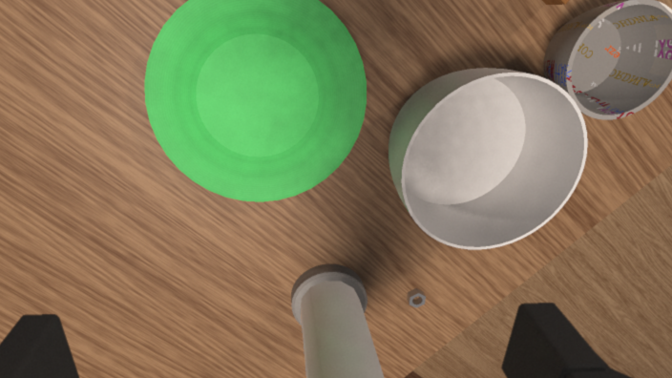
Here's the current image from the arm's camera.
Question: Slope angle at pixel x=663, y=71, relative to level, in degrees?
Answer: 86°

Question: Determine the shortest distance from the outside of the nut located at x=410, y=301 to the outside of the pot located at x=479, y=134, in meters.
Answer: 0.108 meters

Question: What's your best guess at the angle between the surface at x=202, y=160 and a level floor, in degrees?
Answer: 16°

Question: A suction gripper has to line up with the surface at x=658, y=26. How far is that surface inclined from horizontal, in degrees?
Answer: 82°

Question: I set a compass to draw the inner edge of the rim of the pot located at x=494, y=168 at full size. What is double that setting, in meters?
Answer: 0.160 meters

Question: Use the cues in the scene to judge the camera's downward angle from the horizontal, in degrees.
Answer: 65°

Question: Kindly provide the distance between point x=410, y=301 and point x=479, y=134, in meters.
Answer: 0.213 meters

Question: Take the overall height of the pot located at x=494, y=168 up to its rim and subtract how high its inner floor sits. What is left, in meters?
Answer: 0.078 meters

